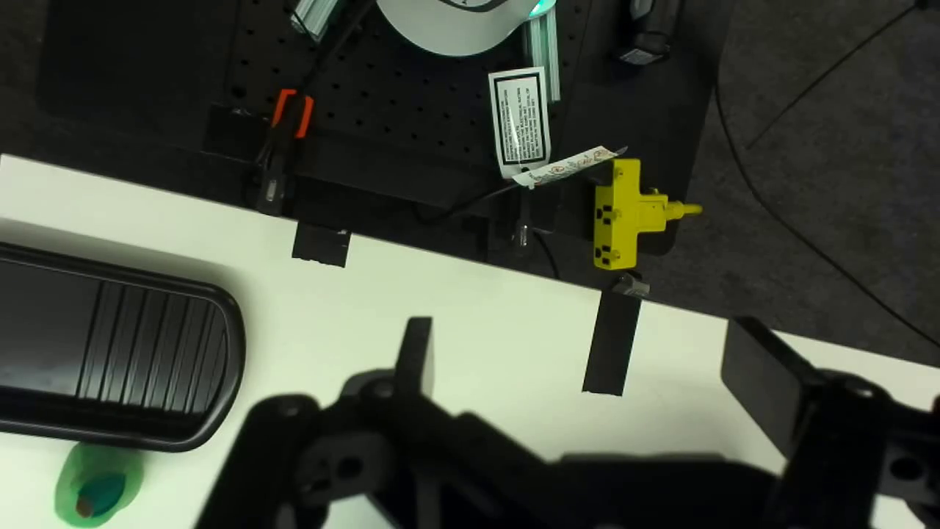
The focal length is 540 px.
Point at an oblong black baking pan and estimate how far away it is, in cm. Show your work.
Location: (122, 336)
Edge pixels: (104, 443), (126, 268)
Size in pixels = √((126 - 104)² + (443 - 268)²) = 176 px
Real size ≈ 15.4 cm
Depth = focal length × real size / size in pixels = 540 × 15.4 / 176 = 47.2 cm
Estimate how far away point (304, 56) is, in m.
0.486
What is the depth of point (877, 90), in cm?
157.2
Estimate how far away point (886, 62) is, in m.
1.570
